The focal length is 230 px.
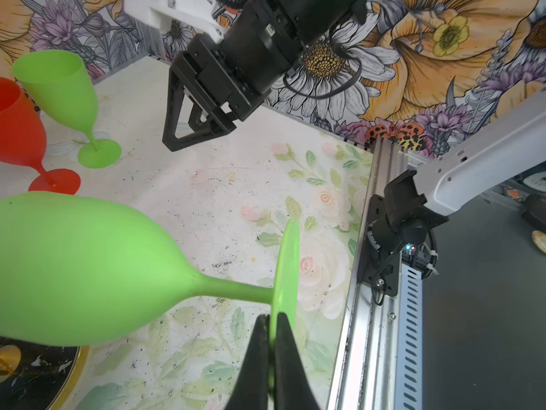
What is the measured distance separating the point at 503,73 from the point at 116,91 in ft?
2.828

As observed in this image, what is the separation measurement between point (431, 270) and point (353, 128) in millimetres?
395

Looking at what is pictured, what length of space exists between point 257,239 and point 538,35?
610mm

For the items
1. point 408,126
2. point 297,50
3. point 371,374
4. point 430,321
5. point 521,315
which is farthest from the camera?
point 408,126

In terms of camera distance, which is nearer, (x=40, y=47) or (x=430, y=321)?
(x=430, y=321)

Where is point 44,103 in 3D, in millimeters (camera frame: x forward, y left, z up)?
(328, 332, 138)

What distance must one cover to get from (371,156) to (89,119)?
603 millimetres

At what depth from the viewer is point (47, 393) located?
0.855 ft

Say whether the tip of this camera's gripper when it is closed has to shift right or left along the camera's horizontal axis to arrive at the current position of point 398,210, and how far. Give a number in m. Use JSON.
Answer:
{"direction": "right", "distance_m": 0.195}

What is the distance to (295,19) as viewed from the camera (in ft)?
0.561

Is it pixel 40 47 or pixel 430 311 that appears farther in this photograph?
pixel 40 47

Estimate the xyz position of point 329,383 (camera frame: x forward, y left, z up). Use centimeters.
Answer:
(32.9, -7.9, -23.2)

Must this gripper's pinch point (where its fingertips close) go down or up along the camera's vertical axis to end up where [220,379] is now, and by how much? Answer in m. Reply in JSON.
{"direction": "down", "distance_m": 0.166}

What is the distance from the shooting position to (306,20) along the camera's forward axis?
17.3 centimetres

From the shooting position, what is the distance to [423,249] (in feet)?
1.505

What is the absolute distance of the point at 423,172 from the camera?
0.335 m

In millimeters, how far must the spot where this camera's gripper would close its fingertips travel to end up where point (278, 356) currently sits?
23

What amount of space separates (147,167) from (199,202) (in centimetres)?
13.2

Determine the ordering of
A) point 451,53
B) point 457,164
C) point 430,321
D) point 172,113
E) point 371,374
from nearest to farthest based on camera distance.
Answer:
1. point 172,113
2. point 457,164
3. point 371,374
4. point 430,321
5. point 451,53

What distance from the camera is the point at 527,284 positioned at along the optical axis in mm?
473

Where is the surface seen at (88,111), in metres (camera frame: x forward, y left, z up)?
(0.369, 0.300, 0.143)

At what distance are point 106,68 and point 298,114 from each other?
1.789 ft

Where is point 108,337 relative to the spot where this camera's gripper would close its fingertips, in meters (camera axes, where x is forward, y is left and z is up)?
(0.002, 0.068, -0.004)

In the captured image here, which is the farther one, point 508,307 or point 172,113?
point 508,307

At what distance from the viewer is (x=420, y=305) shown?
41.1 cm

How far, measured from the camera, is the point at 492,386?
0.364 metres

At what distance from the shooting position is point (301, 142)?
0.579 m
